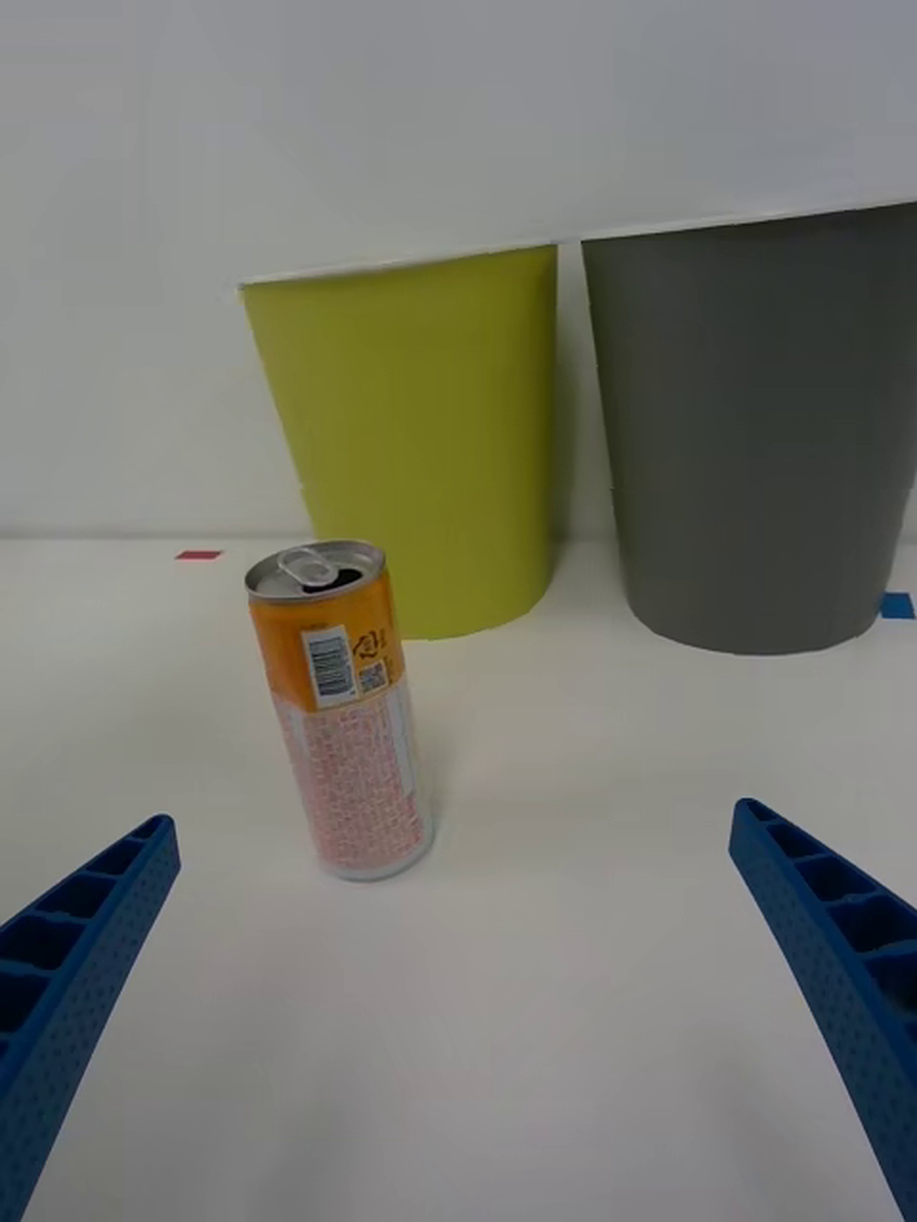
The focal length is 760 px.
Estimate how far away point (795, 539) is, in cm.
38.9
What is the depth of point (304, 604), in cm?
25.0
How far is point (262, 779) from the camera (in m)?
0.38
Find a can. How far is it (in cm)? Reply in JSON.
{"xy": [344, 707], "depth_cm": 26.8}
